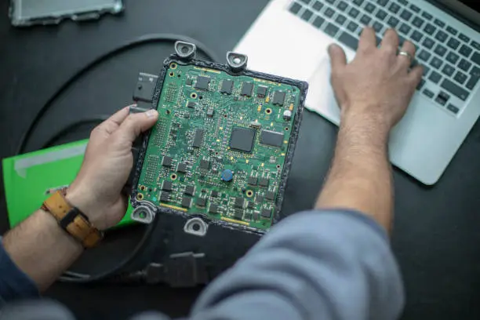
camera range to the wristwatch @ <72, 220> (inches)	29.3
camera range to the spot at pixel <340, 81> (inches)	32.5
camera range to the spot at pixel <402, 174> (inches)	32.5
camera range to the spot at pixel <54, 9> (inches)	35.0
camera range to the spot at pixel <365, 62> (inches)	32.7
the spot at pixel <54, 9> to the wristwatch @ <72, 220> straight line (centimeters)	31.2
